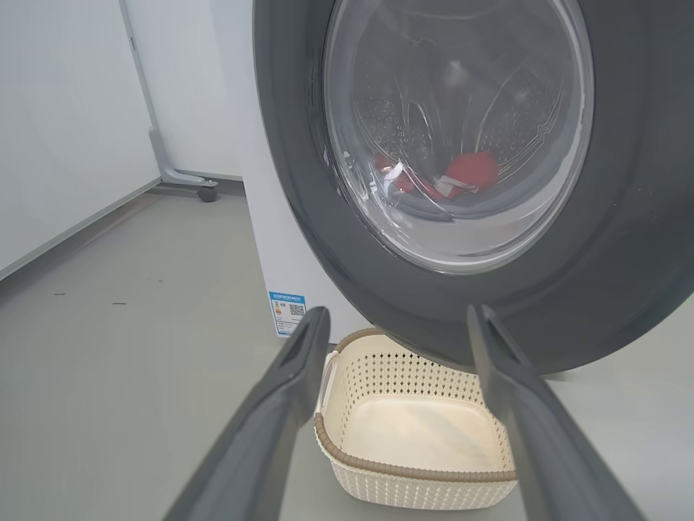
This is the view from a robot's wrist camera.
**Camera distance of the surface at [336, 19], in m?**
Estimated at 0.395 m.

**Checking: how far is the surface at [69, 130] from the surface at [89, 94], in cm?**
It comes to 10.8 cm.

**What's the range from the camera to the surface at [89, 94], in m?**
0.957 m.

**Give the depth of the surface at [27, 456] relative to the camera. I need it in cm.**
Estimated at 51.4 cm.

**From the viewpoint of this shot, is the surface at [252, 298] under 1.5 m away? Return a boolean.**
true

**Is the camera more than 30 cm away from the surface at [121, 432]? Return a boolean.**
true

